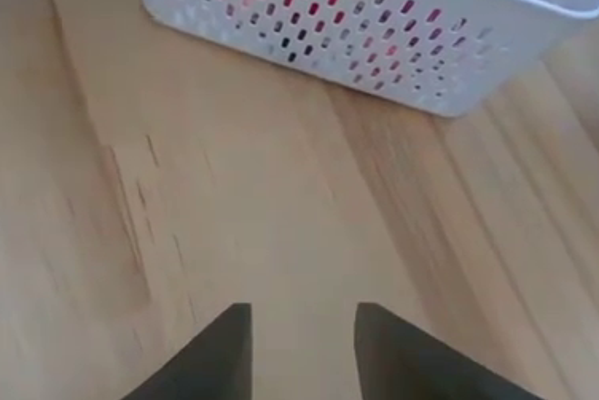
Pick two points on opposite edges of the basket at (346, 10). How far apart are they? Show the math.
Physical size: about 16.6 cm
Edge pixels: (174, 28), (577, 28)
Size in the image = 577 - 174 = 403 px
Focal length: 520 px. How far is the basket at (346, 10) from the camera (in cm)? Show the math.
Distance = focal length * physical size / size in the image = 520 * 16.6 / 403 = 21.4 cm
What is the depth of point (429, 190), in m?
0.248
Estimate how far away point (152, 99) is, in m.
0.232
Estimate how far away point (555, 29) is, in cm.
19.0
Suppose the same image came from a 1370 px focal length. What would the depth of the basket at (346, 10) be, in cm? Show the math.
Distance = focal length * physical size / size in the image = 1370 * 16.6 / 403 = 56.4 cm
